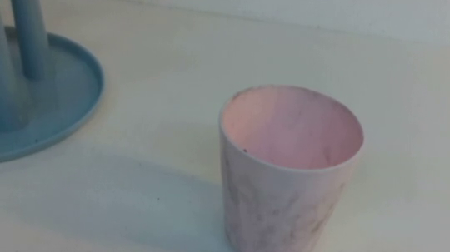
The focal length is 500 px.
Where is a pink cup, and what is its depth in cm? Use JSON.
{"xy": [292, 141], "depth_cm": 31.4}
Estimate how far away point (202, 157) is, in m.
0.373
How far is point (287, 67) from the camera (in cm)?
50.0
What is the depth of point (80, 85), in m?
0.425
